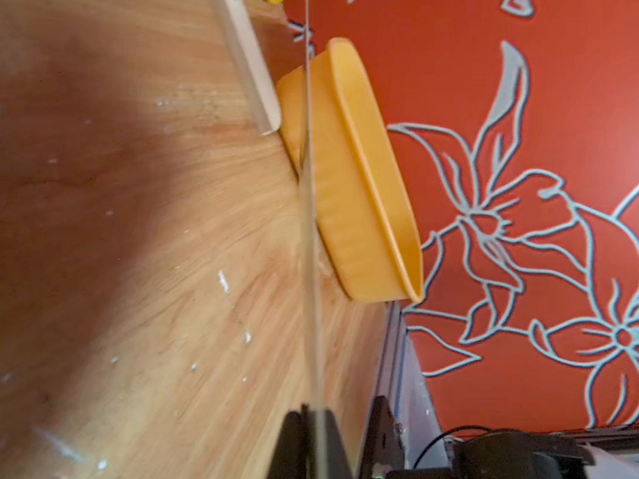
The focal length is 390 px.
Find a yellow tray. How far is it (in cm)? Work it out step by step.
Position in the image: (364, 212)
Edges: (321, 54), (387, 300)
Size in pixels = √((387 − 321)² + (300 − 54)²) = 255 px
Physical size ≈ 21.1 cm
Depth = focal length × physical size ÷ size in pixels = 390 × 21.1 ÷ 255 = 32.3 cm
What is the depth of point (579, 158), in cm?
48.4
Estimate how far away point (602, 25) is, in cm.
44.5
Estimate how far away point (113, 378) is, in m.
0.141
